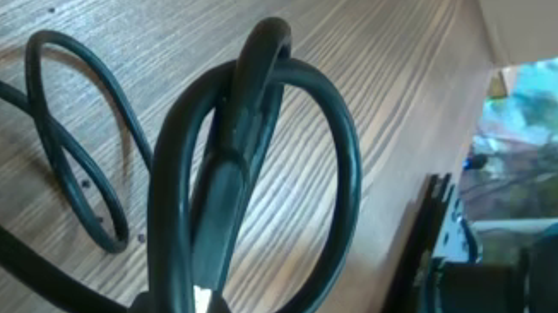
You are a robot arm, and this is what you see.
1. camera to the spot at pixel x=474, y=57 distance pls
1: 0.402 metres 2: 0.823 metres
2
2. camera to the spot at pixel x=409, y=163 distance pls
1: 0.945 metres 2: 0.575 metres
2
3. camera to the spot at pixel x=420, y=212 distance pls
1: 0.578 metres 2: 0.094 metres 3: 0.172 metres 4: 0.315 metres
1
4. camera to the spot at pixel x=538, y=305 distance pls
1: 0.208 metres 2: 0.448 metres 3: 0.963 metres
2
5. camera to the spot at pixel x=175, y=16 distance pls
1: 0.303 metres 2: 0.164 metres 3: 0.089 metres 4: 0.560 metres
1
